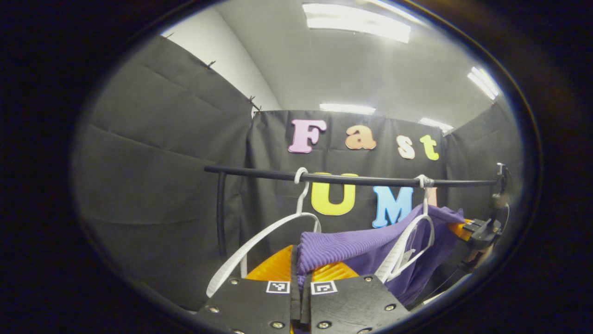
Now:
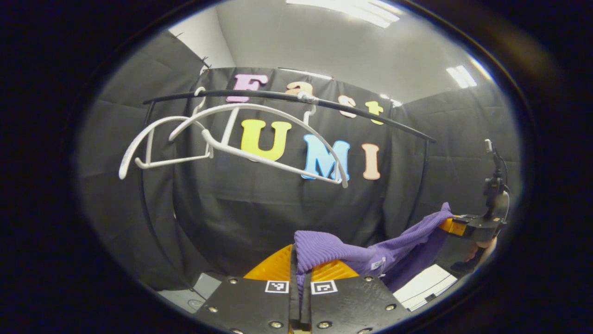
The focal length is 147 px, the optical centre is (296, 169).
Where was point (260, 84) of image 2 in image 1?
[320, 131]
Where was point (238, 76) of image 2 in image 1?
[295, 122]
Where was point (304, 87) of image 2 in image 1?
[363, 132]
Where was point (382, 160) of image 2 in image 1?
[438, 196]
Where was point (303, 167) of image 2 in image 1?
[373, 217]
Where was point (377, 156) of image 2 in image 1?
[436, 194]
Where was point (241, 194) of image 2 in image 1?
hidden
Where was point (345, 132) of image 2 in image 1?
[408, 174]
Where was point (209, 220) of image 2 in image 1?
hidden
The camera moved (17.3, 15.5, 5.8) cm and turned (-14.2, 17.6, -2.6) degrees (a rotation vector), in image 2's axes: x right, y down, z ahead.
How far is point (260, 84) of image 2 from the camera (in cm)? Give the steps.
In image 1: (320, 131)
Lens distortion: too large to triangulate
Estimated depth ≈ 99.6 cm
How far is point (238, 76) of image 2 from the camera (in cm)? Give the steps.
In image 1: (295, 122)
Lens distortion: too large to triangulate
Estimated depth ≈ 95.2 cm
